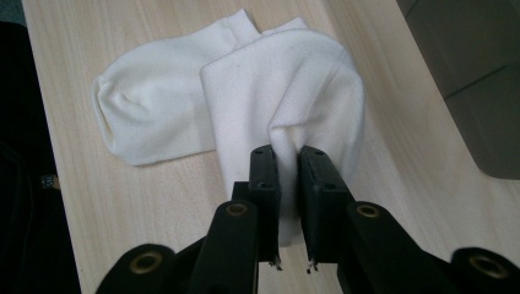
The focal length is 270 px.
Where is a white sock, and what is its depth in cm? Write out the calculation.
Location: (282, 87)
Endpoints: (219, 153), (362, 120)
Apparent size = sqrt((362 - 219)^2 + (153 - 120)^2) = 147 px
Physical size ≈ 6.0 cm
Depth = focal length * physical size / apparent size = 270 * 6.0 / 147 = 11.0 cm
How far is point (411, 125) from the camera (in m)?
0.17
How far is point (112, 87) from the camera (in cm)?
17.1
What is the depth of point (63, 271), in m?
0.25
